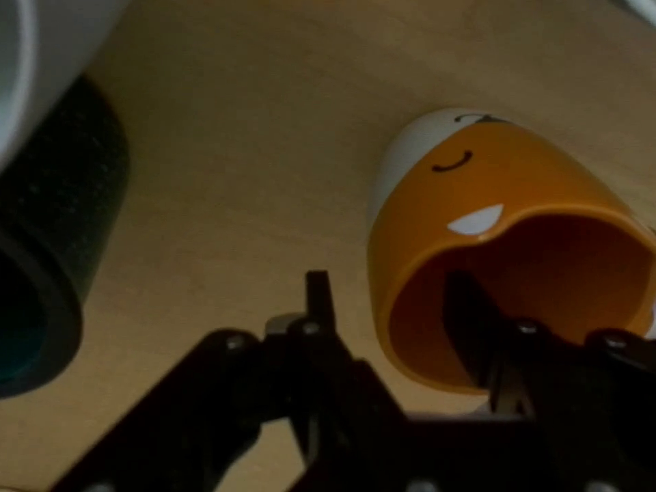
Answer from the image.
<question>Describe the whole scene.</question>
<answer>A dimly lit, light wooden surface holds an orange and white mug with a simple face design, lying on its side with its opening toward the black gripper. On the left are a dark, speckled cup-like object and part of a white object, both cut off by the edge of the view.</answer>
<question>depth from camera for the surface at (162, 217)
[mm]</question>
<answer>231 millimetres</answer>
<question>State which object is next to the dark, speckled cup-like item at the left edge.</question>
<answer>A partly visible white object is next to the dark, speckled item, in the upper left corner.</answer>
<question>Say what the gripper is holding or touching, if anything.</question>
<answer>One gripper finger is at the open mouth of the orange and white mug, but it isn't clear whether it is touching or gripping it.</answer>
<question>Compute the depth of the mustard-and-white mug at (523, 236) in camera coordinates. [mm]</question>
<answer>204 millimetres</answer>
<question>Give me the range from the camera to the table at (236, 170). [mm]</question>
<answer>218 millimetres</answer>
<question>Now find how far the surface at (201, 159) is from the mustard-and-white mug at (523, 236). [mm]</question>
<answer>136 millimetres</answer>
